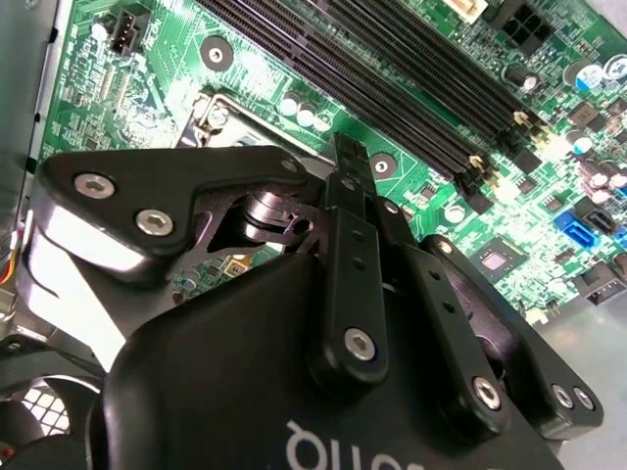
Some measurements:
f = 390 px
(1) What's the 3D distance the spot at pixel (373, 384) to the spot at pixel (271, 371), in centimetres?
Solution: 1.7
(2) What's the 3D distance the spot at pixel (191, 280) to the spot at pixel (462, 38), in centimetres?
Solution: 16.5
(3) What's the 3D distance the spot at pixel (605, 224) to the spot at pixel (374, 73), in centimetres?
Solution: 11.2
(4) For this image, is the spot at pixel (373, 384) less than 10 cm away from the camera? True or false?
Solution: True
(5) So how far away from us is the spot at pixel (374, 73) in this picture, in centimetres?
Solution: 13.3
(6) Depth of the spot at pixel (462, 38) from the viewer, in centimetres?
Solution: 12.8
